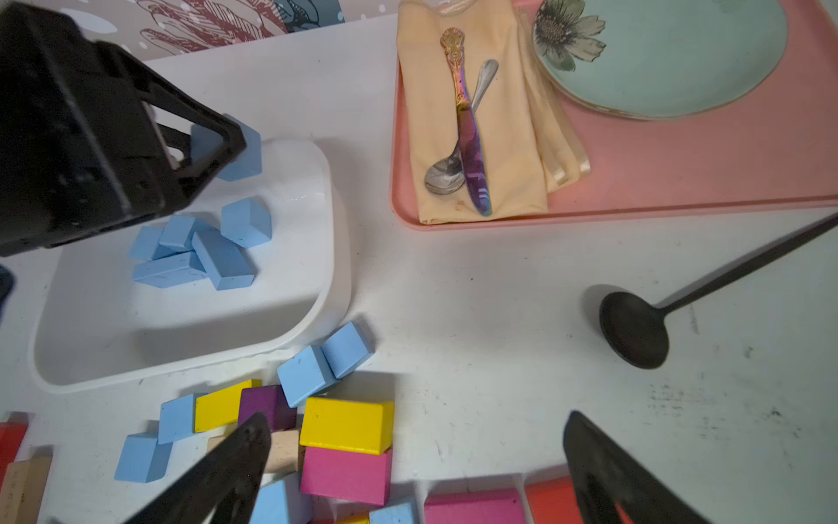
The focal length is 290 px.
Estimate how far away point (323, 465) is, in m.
0.20
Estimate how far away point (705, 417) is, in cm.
18.7
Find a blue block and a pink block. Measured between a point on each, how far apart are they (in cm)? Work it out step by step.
Blue block: at (144, 459), depth ≈ 22.7 cm
Pink block: at (487, 506), depth ≈ 18.0 cm
Offset across the image ≈ 25.4 cm
Depth offset = 22.7 − 18.0 = 4.7 cm
Distance = √(offset across the image² + depth offset²) = √(25.4² + 4.7²) = 25.8 cm
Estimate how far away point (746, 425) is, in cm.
18.3
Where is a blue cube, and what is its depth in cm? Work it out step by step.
Position in the image: (307, 377)
Opposite edges: (292, 357), (314, 393)
Size in pixels = √((314 − 292)² + (393 − 357)²) = 42 px
Real size ≈ 3.0 cm
Depth = focal length × real size / size in pixels = 290 × 3.0 / 42 = 20.7 cm
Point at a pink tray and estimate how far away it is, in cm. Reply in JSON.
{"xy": [752, 155], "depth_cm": 23.2}
